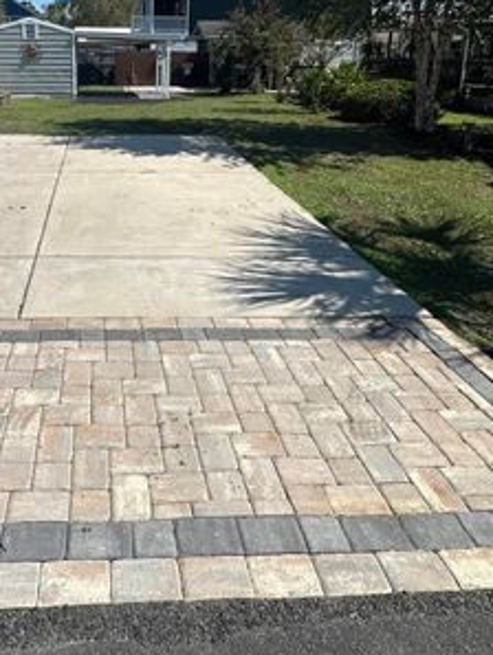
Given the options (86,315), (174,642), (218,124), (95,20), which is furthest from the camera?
(95,20)

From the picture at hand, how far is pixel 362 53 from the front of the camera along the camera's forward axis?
80.2 feet

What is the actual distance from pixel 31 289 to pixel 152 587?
9.10ft

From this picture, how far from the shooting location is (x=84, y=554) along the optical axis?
2480 millimetres

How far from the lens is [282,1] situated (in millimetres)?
12214

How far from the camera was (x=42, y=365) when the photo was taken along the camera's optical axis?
3.65 metres

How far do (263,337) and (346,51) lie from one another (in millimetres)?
23311

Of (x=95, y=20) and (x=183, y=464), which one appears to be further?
(x=95, y=20)

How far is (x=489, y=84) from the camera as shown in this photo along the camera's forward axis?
19.5 metres

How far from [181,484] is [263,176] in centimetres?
654

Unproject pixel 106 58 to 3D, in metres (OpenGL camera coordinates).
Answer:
(-6.50, 12.66, -28.73)

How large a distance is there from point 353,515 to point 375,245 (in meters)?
3.79

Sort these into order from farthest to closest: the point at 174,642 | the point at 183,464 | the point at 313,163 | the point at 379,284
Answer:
the point at 313,163, the point at 379,284, the point at 183,464, the point at 174,642

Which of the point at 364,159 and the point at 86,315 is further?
the point at 364,159

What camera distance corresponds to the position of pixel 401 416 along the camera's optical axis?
11.6 ft

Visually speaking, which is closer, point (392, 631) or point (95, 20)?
point (392, 631)

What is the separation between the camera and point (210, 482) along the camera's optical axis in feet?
9.55

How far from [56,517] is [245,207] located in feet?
16.6

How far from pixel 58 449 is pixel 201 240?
3.32m

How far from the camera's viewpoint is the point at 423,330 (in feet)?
14.9

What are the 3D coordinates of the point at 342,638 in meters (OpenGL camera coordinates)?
(0.27, -0.92, -2.35)

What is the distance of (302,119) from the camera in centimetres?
1553

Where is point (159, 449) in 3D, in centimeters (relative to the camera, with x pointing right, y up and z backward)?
(-40, -52, -307)
